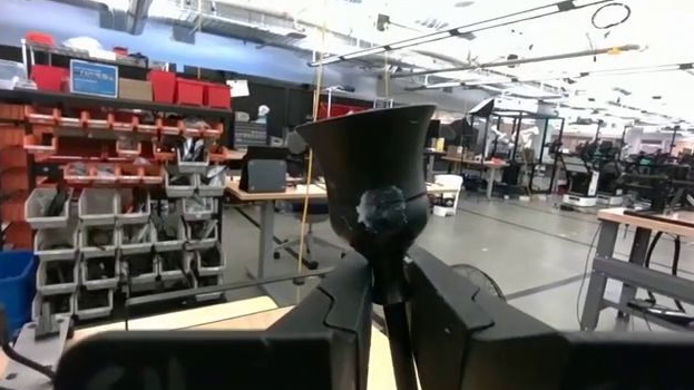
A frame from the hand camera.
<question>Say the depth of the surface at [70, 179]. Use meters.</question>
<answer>~1.724 meters.</answer>
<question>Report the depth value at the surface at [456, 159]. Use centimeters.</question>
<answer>~549.1 centimeters.</answer>
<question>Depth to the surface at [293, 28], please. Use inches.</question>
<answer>~186.2 inches.</answer>
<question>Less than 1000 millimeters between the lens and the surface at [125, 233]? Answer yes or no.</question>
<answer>No.</answer>
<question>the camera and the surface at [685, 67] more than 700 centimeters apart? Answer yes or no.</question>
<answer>No.</answer>
